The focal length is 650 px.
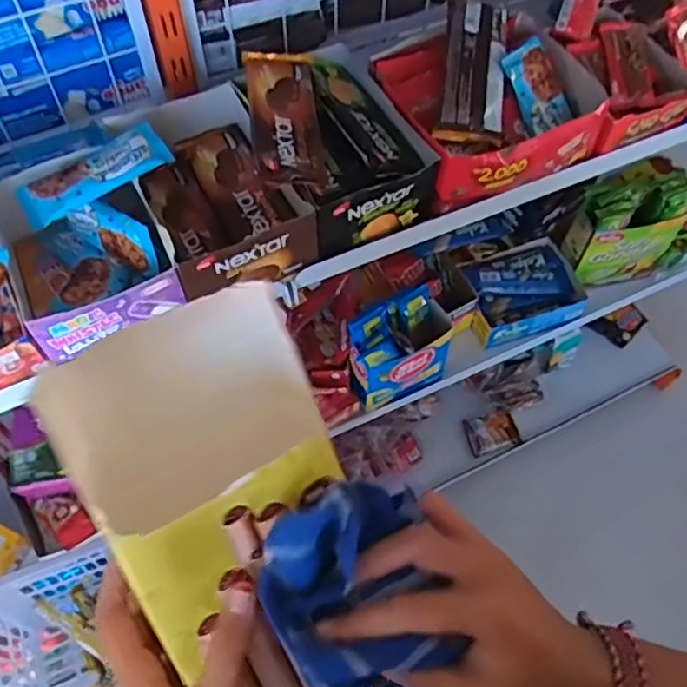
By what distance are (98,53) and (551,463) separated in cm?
192.3

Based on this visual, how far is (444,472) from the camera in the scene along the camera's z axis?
129.3cm

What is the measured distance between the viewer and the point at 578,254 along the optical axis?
3.254ft

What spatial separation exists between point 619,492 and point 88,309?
202.0 centimetres

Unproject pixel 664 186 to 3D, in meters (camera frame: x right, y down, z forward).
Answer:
(0.477, -0.233, 0.959)

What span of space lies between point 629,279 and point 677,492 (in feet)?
4.229

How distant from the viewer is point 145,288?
1.697ft

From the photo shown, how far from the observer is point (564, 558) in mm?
2297

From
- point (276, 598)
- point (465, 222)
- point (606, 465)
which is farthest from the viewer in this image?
point (606, 465)

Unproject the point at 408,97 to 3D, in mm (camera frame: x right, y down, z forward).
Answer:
(63, -239, 630)

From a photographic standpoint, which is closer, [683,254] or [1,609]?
[1,609]

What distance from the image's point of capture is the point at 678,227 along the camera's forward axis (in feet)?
3.325

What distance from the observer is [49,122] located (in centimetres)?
69.0

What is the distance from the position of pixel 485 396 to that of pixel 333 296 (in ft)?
1.639

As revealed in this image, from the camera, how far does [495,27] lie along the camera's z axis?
2.111ft

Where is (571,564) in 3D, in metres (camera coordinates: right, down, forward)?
(0.809, 0.781, 2.285)

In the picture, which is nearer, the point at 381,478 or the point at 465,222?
the point at 465,222

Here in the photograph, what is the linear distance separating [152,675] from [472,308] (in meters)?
0.761

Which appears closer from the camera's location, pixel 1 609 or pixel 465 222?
pixel 1 609

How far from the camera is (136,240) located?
1.759 ft

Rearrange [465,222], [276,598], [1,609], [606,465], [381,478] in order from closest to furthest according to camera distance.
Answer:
[276,598] → [1,609] → [465,222] → [381,478] → [606,465]

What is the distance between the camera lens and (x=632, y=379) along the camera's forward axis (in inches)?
54.73

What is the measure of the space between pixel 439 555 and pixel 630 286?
893 millimetres
